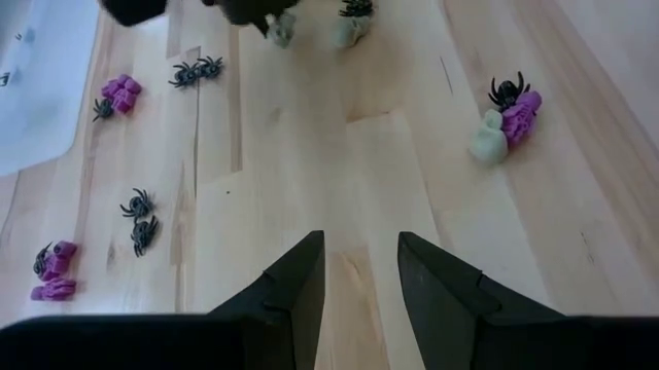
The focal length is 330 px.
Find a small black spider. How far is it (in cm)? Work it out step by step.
Pixel: (140, 206)
Endpoints: (127, 217), (147, 193)
Size in the image = √((147 - 127)² + (217 - 193)²) = 31 px
Physical size ≈ 2.6 cm
Depth = focal length × physical size / size in the image = 330 × 2.6 / 31 = 27.7 cm
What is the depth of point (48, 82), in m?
0.393
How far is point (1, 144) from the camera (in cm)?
37.9
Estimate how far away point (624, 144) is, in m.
0.184
